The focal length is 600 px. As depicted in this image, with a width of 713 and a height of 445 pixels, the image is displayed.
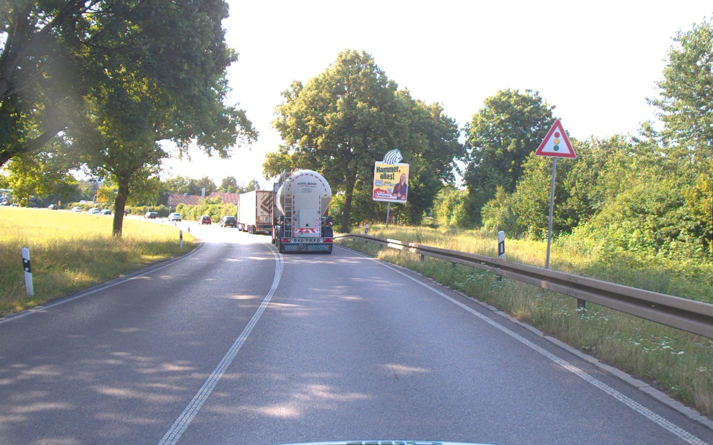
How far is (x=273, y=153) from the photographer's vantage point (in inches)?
1963

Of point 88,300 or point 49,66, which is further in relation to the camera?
point 49,66

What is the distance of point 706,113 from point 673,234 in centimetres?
446

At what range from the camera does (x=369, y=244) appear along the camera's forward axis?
29.5 m

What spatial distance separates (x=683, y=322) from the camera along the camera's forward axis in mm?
6097

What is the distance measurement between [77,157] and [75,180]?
585 centimetres

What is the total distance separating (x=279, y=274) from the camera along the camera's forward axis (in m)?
17.0

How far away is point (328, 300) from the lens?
11.6m

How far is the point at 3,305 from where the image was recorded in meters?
11.3

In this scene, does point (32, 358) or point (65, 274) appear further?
point (65, 274)

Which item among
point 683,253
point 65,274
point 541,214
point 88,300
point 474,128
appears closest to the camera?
point 88,300

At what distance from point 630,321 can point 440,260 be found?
1270 cm

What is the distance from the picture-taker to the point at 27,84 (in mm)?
18277

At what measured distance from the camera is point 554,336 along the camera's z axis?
7960 mm

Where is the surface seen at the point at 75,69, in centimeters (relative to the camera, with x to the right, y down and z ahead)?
(-785, -391, 1640)

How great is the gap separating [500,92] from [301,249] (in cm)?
5186

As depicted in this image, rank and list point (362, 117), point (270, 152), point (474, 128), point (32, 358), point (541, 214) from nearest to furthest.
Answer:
point (32, 358)
point (541, 214)
point (362, 117)
point (270, 152)
point (474, 128)

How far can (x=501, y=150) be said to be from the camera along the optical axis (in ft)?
222

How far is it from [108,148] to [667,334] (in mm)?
26249

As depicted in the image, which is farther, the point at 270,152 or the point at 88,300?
the point at 270,152

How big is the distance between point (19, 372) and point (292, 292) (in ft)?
22.4

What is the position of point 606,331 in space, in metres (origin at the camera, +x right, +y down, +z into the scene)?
(2.99, 1.31, 7.33)

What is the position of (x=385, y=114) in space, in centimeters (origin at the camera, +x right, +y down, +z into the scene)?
(180, -775, 4653)
